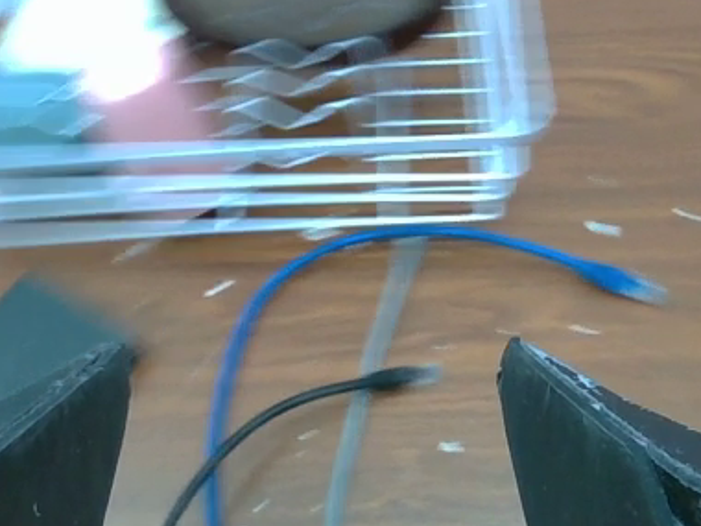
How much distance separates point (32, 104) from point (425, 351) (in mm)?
298

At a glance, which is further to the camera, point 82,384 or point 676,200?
point 676,200

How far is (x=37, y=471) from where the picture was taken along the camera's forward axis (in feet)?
0.328

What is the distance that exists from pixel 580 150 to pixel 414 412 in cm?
22.4

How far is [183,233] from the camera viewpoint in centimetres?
49.9

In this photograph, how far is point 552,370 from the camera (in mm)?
124

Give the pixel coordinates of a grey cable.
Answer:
(342, 484)

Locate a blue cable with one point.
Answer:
(231, 371)

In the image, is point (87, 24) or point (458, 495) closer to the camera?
point (458, 495)

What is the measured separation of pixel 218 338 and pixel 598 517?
0.381m

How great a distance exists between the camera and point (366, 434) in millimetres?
417

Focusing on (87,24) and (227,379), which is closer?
(227,379)

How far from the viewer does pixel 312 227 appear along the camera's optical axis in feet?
1.632

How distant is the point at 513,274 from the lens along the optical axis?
0.464m

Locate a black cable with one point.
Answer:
(261, 419)

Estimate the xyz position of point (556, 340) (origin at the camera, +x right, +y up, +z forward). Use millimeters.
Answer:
(122, -46, 437)

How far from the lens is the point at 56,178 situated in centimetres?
48.6

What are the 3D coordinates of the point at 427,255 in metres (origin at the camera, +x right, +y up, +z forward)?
(0.049, 0.005, 0.478)

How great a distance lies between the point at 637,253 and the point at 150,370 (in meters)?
0.315

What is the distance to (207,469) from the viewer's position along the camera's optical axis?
41.0 centimetres
